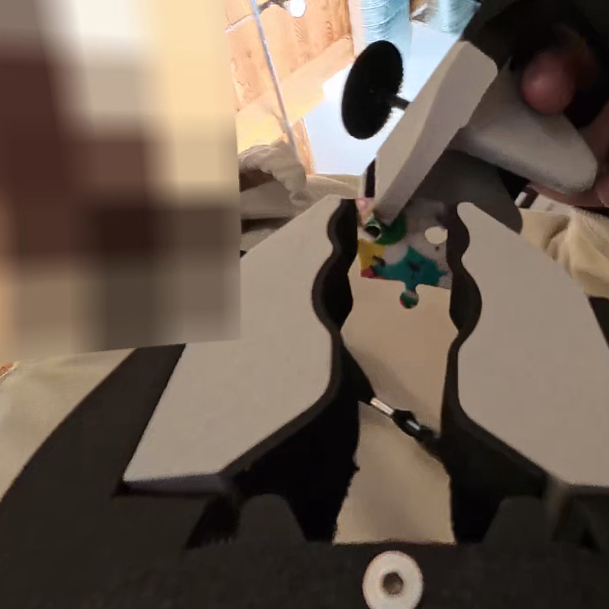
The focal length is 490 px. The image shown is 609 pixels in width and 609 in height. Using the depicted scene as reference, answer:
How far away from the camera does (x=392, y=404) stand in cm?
32.2

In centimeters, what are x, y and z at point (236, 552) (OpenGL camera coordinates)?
(-0.6, -2.5, -5.7)

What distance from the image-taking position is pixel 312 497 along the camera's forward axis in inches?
3.11

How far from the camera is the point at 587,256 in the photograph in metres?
0.276

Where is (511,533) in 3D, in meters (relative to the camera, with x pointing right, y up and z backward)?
(0.024, -0.026, -0.056)

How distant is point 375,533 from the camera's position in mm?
270

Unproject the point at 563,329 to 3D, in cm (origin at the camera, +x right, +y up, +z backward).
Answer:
(4.5, -0.4, -7.9)

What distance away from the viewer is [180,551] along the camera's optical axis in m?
0.063

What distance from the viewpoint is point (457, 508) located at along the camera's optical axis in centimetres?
25.9

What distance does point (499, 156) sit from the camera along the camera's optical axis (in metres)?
0.133

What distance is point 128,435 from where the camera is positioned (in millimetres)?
76

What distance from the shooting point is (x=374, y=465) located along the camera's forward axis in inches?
11.60

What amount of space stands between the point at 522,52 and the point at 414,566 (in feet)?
0.485
